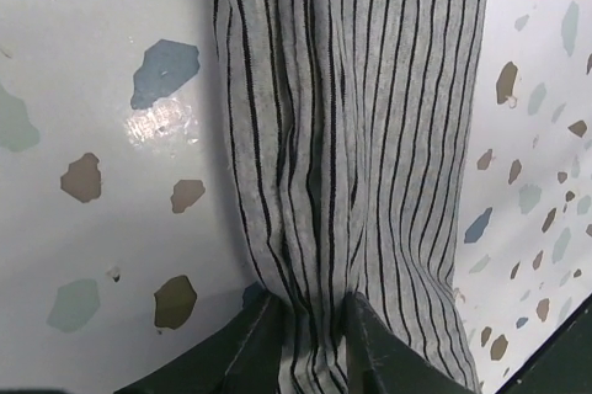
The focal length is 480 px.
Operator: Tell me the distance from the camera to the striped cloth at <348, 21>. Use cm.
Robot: 12.6
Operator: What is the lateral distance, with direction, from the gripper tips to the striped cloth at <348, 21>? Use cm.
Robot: 1.1 right
